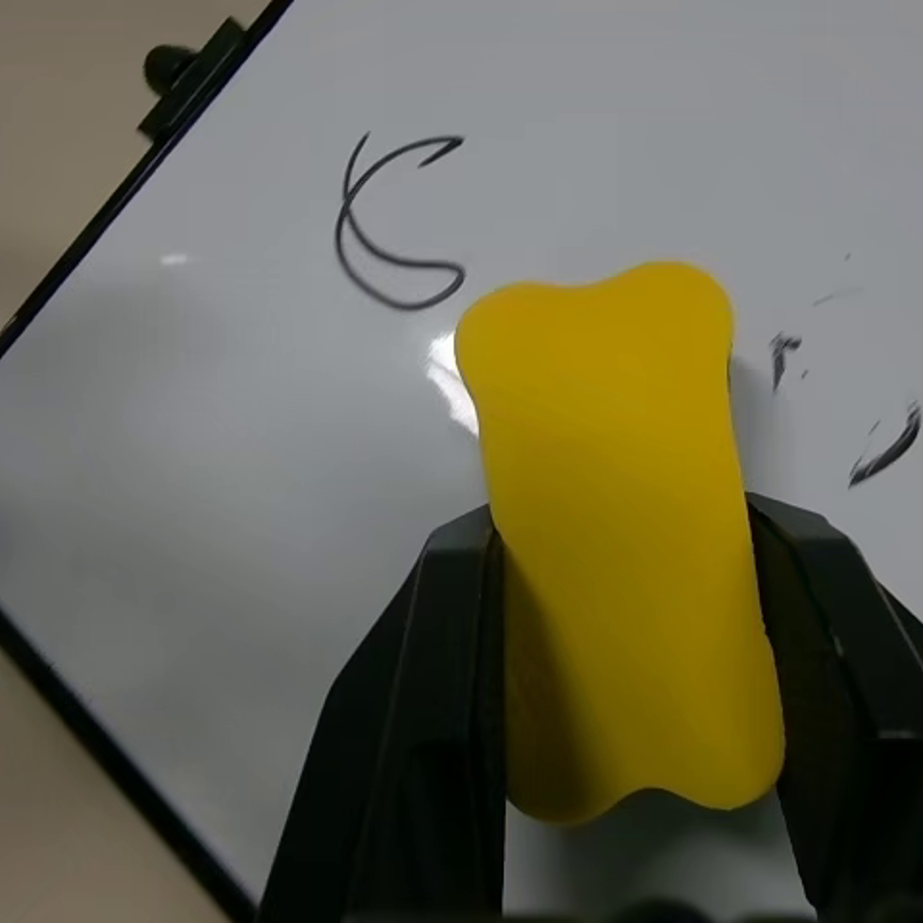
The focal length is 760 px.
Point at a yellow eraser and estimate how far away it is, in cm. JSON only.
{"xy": [639, 658], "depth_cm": 8.3}
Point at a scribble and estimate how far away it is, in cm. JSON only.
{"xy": [447, 143], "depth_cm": 14.4}
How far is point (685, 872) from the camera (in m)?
0.10
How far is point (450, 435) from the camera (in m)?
0.12
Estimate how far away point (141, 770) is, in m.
0.12
